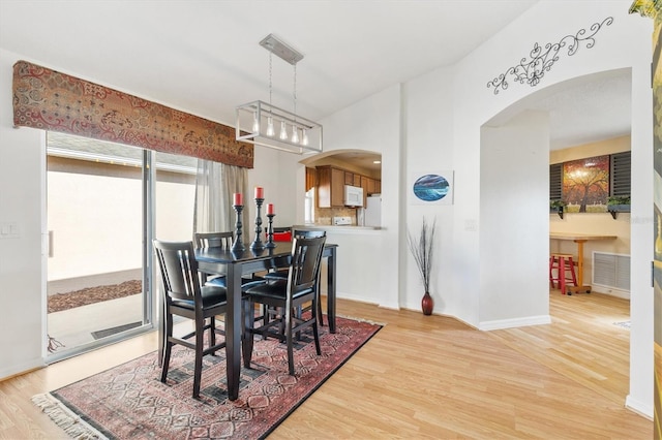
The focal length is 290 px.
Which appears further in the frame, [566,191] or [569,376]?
[566,191]

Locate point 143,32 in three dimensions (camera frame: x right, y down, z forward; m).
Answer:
(-1.40, -1.40, 2.20)

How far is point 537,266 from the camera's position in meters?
3.34

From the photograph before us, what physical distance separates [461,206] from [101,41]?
3.67 metres

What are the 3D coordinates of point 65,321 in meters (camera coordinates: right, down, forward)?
(-2.47, 0.95, 2.74)

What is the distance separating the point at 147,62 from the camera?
2490mm

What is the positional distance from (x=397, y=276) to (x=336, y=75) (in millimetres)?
2576

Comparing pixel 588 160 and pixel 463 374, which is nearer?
pixel 463 374

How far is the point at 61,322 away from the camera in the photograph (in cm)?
270

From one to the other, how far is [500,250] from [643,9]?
2503mm

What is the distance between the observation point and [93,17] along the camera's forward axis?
2002 mm

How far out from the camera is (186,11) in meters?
2.10

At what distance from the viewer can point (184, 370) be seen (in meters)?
2.30

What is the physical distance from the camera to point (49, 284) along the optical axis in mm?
2508

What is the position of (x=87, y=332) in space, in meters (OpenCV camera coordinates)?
(-2.34, 1.08, 2.83)

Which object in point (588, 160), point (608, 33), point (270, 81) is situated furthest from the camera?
point (588, 160)

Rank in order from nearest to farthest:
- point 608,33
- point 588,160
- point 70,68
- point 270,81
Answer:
1. point 608,33
2. point 70,68
3. point 270,81
4. point 588,160

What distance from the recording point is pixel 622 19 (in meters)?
1.87

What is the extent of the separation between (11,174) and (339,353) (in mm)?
2919

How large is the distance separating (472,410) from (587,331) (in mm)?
2216

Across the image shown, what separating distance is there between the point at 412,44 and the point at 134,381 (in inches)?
150

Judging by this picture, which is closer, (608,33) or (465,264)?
(608,33)

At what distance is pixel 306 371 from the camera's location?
2307 millimetres
